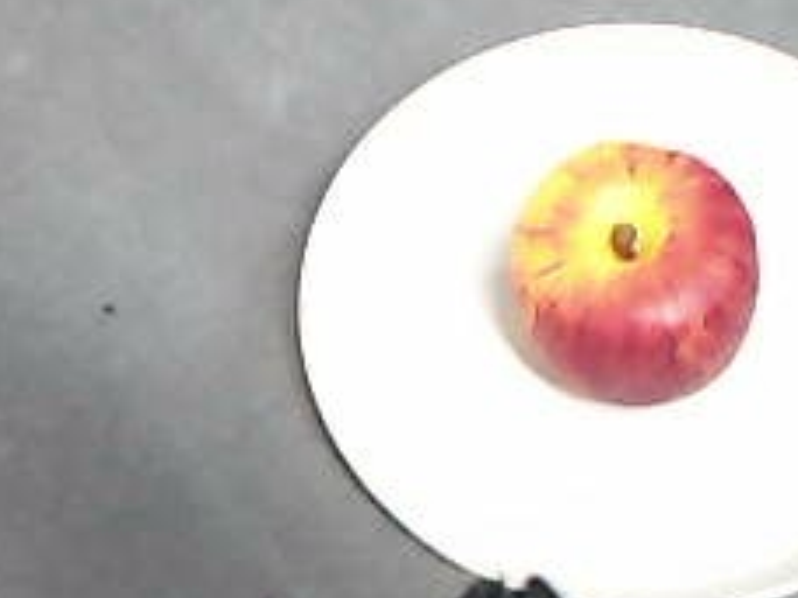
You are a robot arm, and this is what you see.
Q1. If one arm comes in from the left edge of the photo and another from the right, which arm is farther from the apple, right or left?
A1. Left.

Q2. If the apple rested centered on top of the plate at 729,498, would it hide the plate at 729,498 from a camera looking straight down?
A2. No.

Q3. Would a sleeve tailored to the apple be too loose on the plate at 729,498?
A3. No.

